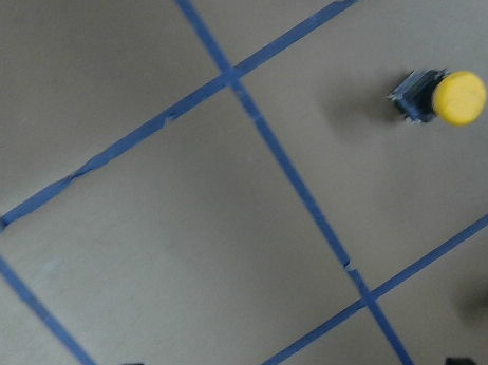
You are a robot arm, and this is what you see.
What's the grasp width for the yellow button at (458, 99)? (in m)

About 0.037 m.

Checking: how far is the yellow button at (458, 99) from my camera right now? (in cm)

Approximately 34.0 cm.

